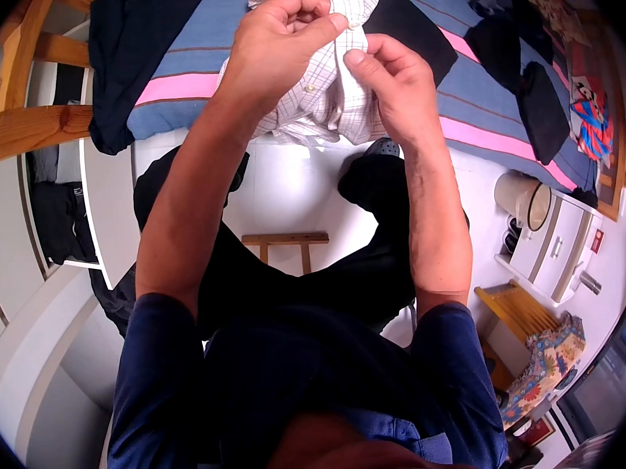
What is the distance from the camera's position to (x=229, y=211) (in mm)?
802

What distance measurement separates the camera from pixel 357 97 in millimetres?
213

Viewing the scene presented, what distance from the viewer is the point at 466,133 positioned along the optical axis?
0.437m

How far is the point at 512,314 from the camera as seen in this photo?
92.9 centimetres

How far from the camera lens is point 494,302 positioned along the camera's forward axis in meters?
1.038

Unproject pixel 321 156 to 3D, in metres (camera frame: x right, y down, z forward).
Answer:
(0.028, -0.258, 0.765)

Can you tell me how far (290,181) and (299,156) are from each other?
0.296 ft

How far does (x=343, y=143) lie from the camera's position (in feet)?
2.443

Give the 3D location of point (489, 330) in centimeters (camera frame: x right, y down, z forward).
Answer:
(131.6, 72.2, 132.0)

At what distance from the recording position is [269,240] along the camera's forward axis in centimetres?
82.8

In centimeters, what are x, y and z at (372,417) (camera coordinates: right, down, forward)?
(4.6, 14.0, 14.0)

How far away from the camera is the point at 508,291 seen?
108.6cm

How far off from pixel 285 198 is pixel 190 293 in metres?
0.597

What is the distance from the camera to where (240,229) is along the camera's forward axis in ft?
2.725
